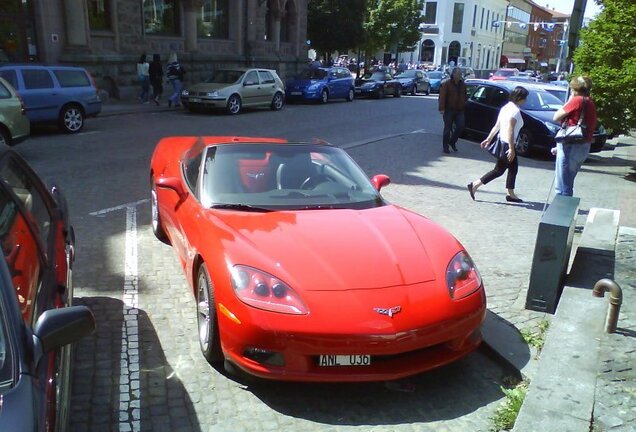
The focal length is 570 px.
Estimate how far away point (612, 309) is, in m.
4.05
